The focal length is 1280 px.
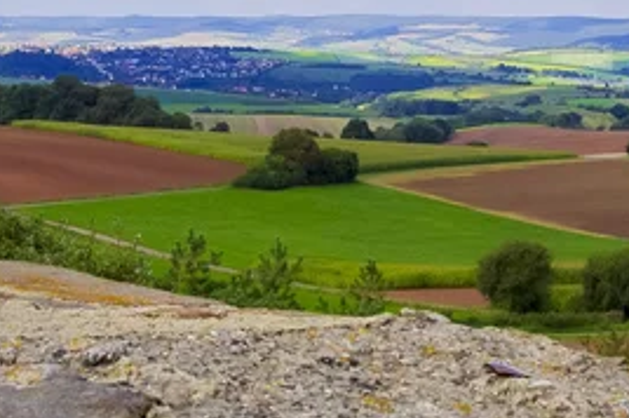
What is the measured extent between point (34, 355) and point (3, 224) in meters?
34.7

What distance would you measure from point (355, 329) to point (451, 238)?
6982cm

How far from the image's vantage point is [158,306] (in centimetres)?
1262

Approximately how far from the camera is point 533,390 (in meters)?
8.86

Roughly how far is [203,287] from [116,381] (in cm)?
3605

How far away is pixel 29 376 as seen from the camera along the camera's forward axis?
27.0 feet

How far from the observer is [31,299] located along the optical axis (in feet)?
40.0

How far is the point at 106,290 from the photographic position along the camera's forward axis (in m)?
14.9

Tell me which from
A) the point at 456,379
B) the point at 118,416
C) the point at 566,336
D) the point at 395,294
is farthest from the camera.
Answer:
the point at 395,294

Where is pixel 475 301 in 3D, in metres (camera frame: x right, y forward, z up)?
(7.63, 61.25, -4.38)

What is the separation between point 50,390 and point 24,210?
68.9 m

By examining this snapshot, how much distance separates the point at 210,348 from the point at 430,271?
190 feet

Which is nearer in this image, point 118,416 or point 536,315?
point 118,416

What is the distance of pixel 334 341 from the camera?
385 inches

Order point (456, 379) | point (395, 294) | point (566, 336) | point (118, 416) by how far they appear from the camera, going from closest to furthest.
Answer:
point (118, 416)
point (456, 379)
point (566, 336)
point (395, 294)

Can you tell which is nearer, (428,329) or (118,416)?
(118,416)

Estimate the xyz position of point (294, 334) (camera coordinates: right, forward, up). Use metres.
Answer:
(-0.15, 9.87, -0.96)

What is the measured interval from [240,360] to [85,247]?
33.1 metres

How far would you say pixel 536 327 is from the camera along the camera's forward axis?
2172 inches

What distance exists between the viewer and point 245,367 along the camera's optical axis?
28.9 feet

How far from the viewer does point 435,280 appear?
2576 inches

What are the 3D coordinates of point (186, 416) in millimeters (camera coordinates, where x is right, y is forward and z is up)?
(-756, 7620, -1223)
